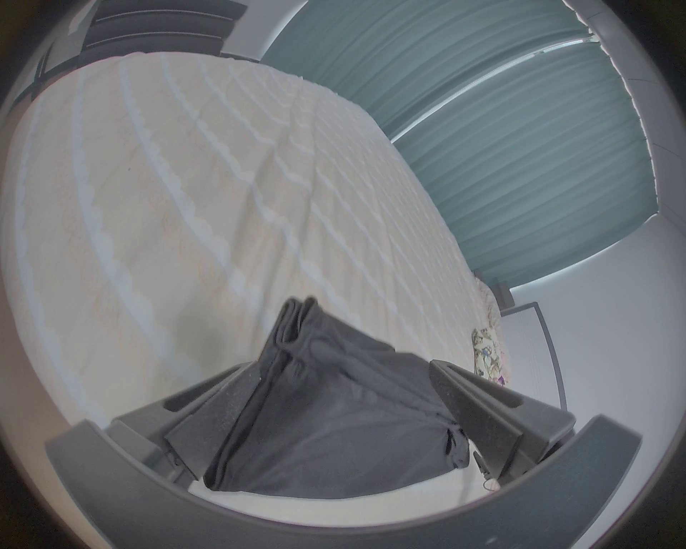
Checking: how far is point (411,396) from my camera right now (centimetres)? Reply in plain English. I'd say 22.0cm.
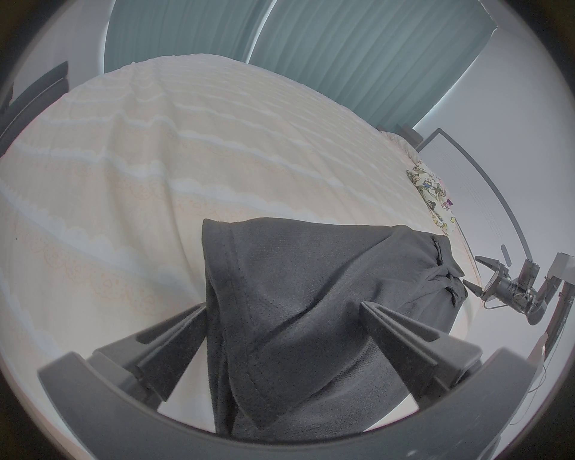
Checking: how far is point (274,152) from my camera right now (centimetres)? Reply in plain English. I'd say 19.0cm.
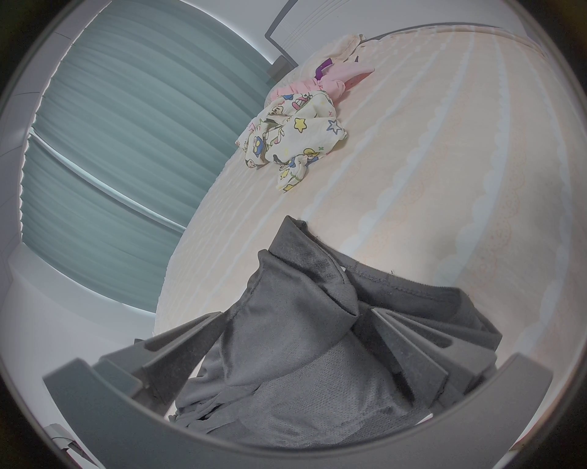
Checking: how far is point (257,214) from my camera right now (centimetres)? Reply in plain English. I'd say 29.1cm.
